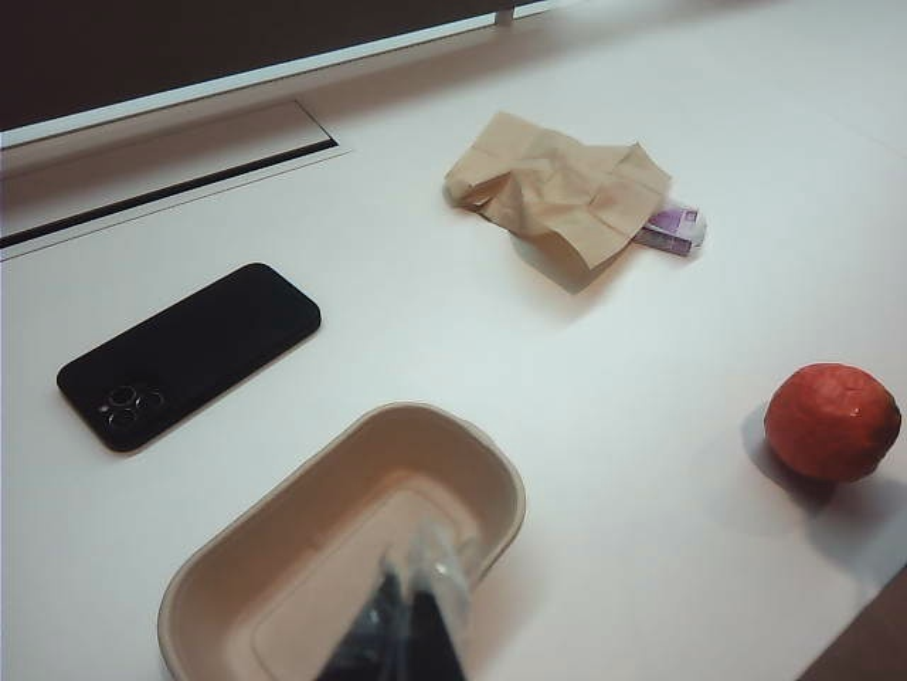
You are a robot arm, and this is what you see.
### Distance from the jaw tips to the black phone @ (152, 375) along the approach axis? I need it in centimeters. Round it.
30 cm.

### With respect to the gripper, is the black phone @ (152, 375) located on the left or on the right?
Left.

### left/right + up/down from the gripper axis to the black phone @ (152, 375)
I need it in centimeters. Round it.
20 cm left, then 15 cm down.

